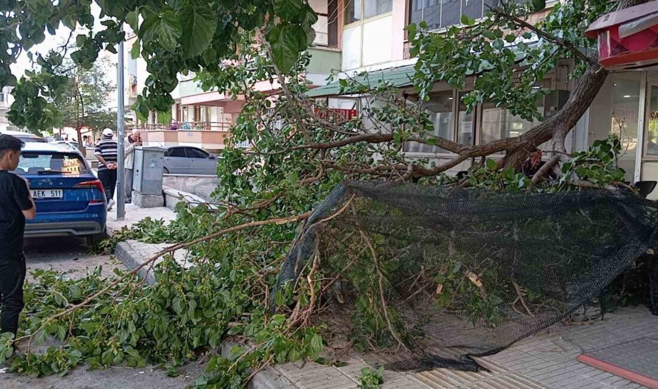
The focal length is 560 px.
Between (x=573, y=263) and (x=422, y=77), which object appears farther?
(x=422, y=77)

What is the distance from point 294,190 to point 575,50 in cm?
368

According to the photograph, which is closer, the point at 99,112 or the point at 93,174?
the point at 93,174

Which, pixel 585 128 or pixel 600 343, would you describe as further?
pixel 585 128

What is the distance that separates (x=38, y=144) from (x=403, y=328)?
6.80 metres

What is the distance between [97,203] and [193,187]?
8489 mm

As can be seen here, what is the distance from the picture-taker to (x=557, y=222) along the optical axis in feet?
13.7

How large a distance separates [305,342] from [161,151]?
30.7ft

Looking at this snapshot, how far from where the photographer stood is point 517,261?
4.09 metres

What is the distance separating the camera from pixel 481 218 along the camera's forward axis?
3912 millimetres

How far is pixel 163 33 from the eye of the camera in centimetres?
261

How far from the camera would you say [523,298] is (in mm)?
4191

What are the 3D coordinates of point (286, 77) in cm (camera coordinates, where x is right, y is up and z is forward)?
(-60, 166, 798)

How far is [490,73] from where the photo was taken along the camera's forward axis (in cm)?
683

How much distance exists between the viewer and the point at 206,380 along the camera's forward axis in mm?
4125

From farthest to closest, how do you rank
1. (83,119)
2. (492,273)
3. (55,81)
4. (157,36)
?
(83,119)
(55,81)
(492,273)
(157,36)

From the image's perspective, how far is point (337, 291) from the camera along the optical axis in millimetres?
4633

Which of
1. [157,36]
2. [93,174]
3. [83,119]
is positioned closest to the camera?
[157,36]

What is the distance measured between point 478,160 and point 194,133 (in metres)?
20.4

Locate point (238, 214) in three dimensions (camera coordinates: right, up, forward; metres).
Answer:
(-0.84, -0.19, 5.21)

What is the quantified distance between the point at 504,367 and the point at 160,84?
12.2 feet

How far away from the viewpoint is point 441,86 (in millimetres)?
11930

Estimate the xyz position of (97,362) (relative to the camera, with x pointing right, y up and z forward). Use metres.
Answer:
(-1.88, -1.37, 4.56)
